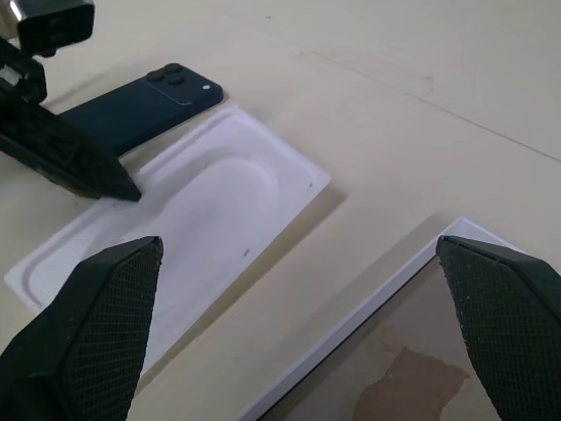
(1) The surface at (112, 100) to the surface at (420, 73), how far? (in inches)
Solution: 9.9 inches
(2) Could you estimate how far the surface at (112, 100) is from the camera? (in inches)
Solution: 12.6 inches
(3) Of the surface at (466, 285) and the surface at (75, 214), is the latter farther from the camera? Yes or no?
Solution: yes
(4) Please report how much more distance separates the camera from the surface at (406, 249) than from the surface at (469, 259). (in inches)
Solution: 5.1 inches
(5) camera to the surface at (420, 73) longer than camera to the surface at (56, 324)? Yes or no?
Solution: yes
